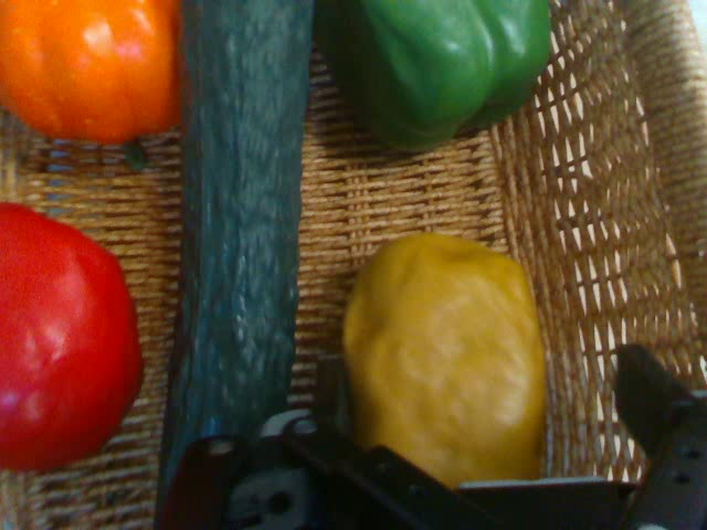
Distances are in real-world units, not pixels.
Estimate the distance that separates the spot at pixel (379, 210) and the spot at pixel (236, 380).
About 9.0 cm
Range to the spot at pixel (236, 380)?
About 18.3 cm
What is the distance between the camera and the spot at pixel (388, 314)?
About 18.6 cm
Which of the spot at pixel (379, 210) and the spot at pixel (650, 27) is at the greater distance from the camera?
The spot at pixel (379, 210)
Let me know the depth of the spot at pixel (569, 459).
About 22.1 cm
